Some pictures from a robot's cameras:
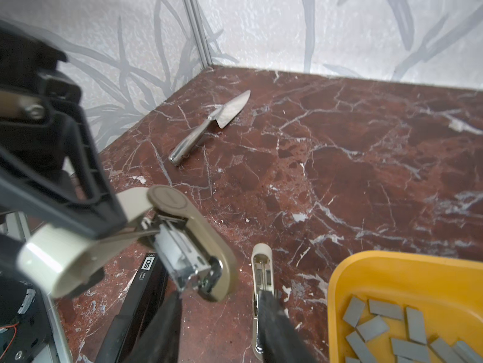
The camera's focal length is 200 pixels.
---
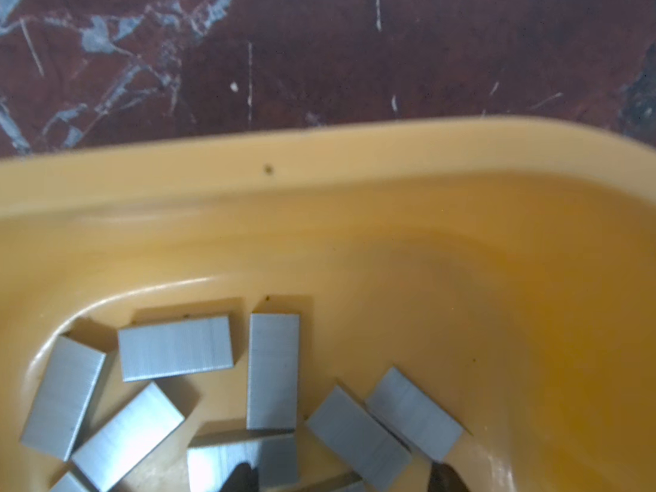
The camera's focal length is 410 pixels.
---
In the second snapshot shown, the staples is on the left.
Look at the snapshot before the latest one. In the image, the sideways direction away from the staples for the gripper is left.
